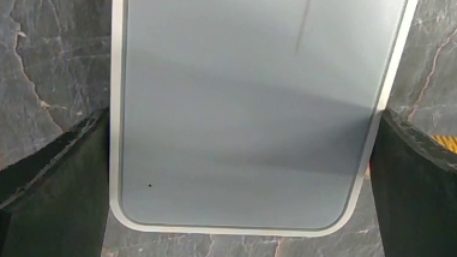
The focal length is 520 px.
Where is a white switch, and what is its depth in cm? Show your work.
Position in the image: (269, 41)
Opposite edges: (112, 31), (405, 41)
Apparent size = sqrt((405 - 112)^2 + (41 - 31)^2) = 293 px
Real size ≈ 6.9 cm
Distance = focal length * real size / apparent size = 520 * 6.9 / 293 = 12.2 cm
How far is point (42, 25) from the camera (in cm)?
13.6
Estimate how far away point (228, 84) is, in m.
0.126
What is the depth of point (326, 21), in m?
0.121
